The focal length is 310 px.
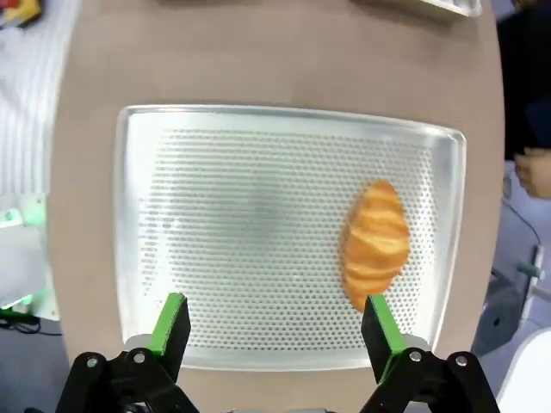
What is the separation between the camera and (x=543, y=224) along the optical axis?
1346 millimetres

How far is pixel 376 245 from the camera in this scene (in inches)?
11.77

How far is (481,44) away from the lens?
32.5cm

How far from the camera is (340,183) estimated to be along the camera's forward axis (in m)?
0.338

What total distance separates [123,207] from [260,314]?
200 millimetres

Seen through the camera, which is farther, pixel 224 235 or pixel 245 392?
pixel 245 392

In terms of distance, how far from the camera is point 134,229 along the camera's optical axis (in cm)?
33.1

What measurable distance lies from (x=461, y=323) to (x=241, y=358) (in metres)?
0.310

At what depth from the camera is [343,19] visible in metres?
0.316

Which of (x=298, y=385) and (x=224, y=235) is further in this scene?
(x=298, y=385)

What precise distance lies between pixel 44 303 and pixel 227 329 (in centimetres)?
40.3

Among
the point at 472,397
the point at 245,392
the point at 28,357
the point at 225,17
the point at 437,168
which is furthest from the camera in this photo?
the point at 28,357

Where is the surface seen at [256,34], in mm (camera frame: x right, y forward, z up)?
(-23, 314, 203)

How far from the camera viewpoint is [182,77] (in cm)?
31.6

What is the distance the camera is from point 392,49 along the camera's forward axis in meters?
0.323

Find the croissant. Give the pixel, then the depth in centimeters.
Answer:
(378, 244), 29.9 centimeters

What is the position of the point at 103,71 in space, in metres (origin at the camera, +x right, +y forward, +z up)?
(-0.208, 0.308, 0.170)

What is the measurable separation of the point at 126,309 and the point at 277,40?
0.364 meters
